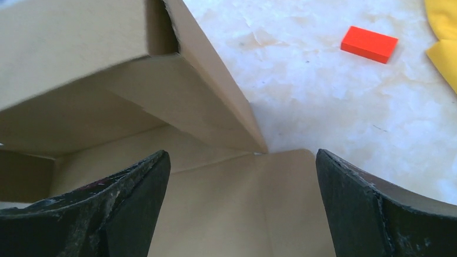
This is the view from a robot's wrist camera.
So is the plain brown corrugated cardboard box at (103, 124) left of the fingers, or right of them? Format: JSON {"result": "left"}
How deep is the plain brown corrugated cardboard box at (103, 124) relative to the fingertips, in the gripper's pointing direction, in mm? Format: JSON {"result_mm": 70}
